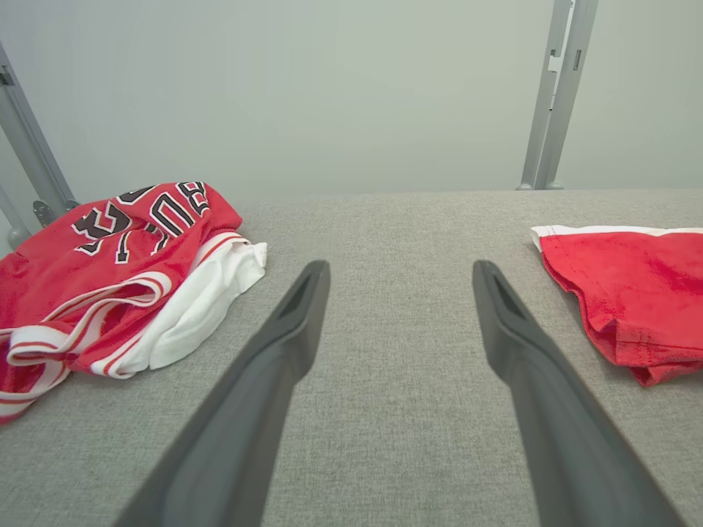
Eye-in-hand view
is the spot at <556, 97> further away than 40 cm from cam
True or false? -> true
